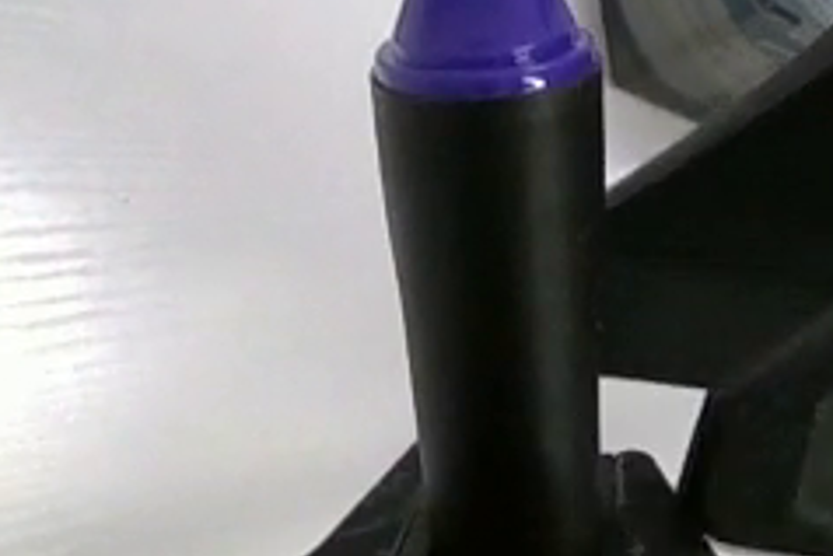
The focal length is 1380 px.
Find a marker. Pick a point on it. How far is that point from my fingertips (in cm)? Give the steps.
Where the fingertips would meet: pixel (533, 473), depth: about 14.9 cm
Marker: pixel (488, 75), depth: about 9.0 cm
Forward = object depth - fingertip depth = 9.0 - 14.9 = -5.9 cm
Right of the fingertips: about -0.1 cm
Down from the fingertips: about -3.3 cm
Straight-line distance = sqrt(forward^2 + right^2 + down^2) = sqrt((-5.9)^2 + (-0.1)^2 + (-3.3)^2) = 6.8 cm
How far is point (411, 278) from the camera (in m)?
0.100
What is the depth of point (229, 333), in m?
0.299
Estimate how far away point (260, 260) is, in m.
0.312
